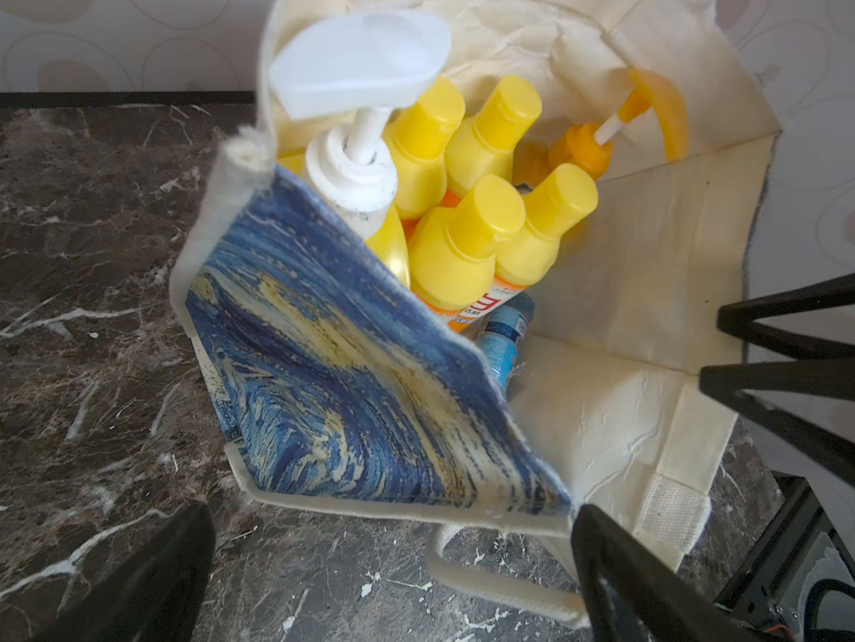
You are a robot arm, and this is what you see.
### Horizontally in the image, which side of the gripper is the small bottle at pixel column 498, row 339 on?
right

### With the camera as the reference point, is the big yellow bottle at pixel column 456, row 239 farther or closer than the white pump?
farther

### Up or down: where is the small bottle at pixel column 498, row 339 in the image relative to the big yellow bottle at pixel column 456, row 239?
down

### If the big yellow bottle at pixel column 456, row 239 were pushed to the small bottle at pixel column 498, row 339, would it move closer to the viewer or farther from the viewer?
farther

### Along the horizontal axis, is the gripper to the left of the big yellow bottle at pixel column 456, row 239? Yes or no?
yes

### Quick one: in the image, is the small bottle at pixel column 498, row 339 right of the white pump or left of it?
right

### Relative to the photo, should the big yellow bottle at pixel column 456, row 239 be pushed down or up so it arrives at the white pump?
up

